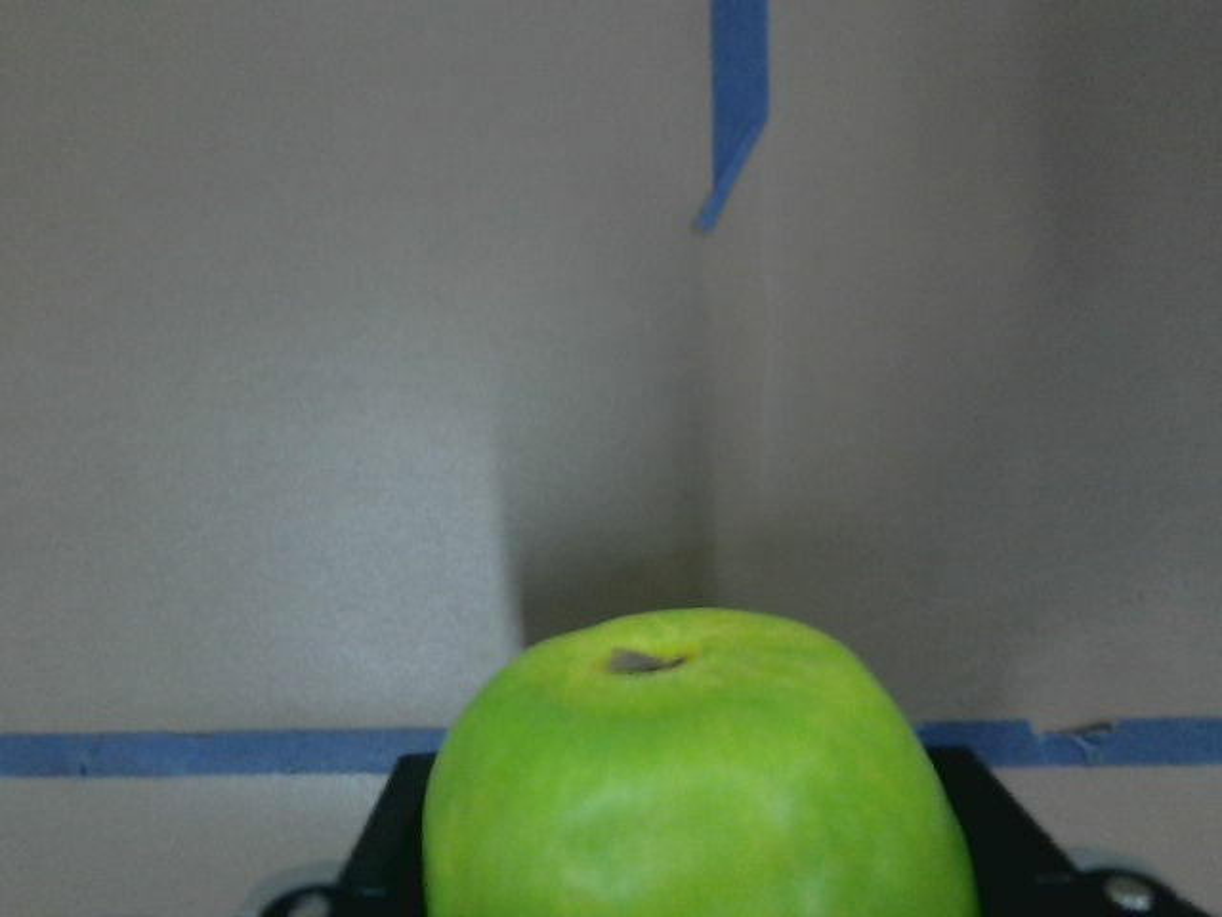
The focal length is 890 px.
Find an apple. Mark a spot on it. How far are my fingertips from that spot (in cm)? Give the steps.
Where the fingertips would meet: pixel (681, 781), depth ≈ 16.0 cm
Apple: pixel (684, 763), depth ≈ 10.8 cm
Ahead = object depth − fingertip depth = 10.8 − 16.0 = -5.2 cm
Right of the fingertips ≈ -0.4 cm
Down from the fingertips ≈ -2.1 cm
Straight-line distance = √(ahead² + right² + down²) = √((-5.2)² + (-0.4)² + (-2.1)²) = 5.6 cm
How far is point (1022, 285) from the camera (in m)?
0.159
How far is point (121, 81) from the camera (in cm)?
16.5
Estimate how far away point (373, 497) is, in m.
0.174
